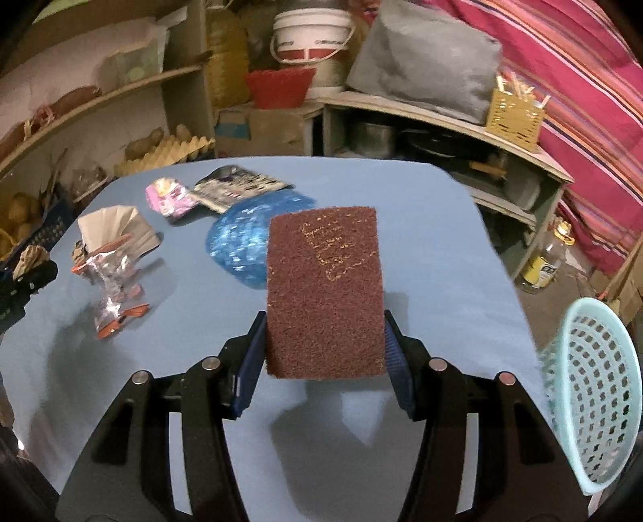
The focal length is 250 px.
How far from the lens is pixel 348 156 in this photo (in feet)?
2.49

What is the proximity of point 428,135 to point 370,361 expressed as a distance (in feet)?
2.54

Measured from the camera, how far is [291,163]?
0.39 metres

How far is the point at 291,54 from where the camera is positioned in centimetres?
66.5

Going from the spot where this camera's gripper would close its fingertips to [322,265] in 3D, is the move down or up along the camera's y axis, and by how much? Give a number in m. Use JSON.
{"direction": "up", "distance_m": 0.033}

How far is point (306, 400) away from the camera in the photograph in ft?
0.48

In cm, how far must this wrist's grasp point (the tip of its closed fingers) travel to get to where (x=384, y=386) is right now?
7.2

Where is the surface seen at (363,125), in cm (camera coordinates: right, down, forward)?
(13.5, -41.8, 70.5)

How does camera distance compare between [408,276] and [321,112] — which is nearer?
[408,276]

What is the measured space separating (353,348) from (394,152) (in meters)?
0.79

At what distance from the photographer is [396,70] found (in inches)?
22.59

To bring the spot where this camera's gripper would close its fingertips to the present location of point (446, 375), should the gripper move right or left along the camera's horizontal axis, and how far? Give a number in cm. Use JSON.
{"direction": "right", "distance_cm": 3.9}

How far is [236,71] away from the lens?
68.1 cm

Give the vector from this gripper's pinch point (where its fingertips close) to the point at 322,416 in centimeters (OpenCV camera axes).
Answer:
(0.0, 6.8, 0.8)

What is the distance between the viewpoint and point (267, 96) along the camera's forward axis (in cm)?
61.4

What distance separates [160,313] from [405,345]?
20.8 centimetres

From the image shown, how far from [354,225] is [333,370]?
67mm

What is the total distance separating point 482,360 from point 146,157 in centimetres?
94.1

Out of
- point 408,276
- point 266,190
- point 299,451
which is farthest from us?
point 266,190

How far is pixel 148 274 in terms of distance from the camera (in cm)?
22.2

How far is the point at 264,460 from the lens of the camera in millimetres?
114

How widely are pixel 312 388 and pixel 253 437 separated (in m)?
0.05

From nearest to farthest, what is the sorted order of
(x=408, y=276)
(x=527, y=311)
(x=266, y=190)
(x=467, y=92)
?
(x=408, y=276)
(x=266, y=190)
(x=467, y=92)
(x=527, y=311)

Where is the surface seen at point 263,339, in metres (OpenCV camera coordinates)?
(-0.024, 0.035, 0.098)

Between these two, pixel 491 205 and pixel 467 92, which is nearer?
pixel 467 92

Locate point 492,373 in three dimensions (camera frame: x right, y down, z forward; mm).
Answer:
(136, 93, 146)
